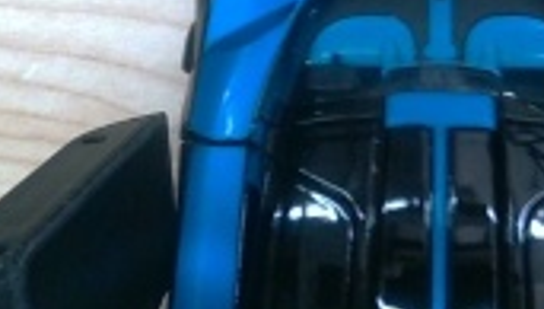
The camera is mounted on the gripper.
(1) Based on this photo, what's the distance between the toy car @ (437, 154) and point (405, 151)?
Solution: 0.3 cm.
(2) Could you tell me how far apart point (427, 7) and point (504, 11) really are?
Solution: 0.9 cm.
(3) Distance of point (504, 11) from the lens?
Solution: 7.6 cm.
